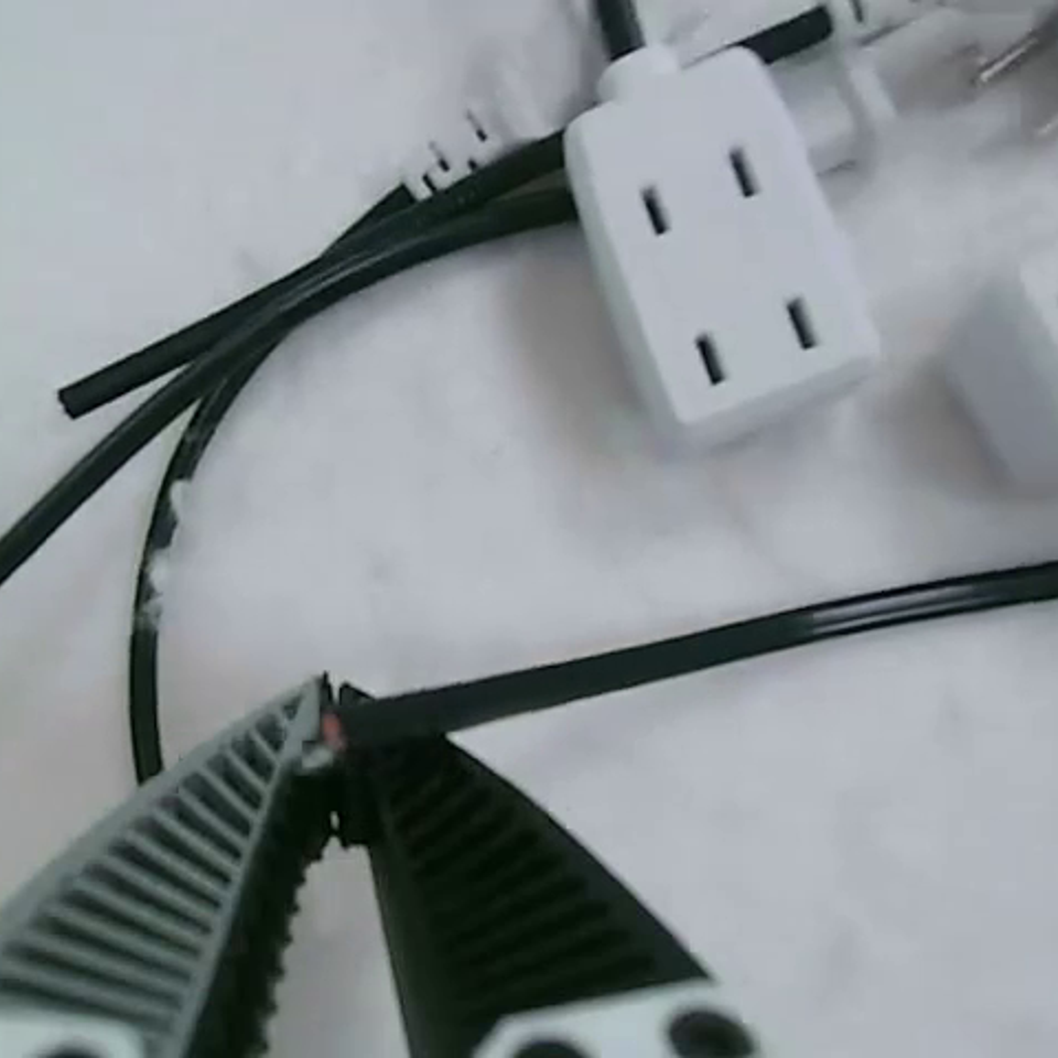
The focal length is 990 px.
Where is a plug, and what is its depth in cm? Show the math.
Position in the image: (726, 276)
Edge pixels: (643, 52), (780, 417)
Apparent size = √((780 - 643)² + (417 - 52)²) = 390 px
True size ≈ 5.8 cm
Distance from the camera = focal length × true size / apparent size = 990 × 5.8 / 390 = 14.7 cm
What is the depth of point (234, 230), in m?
0.171
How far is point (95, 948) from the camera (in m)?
0.086
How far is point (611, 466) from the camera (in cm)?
14.8
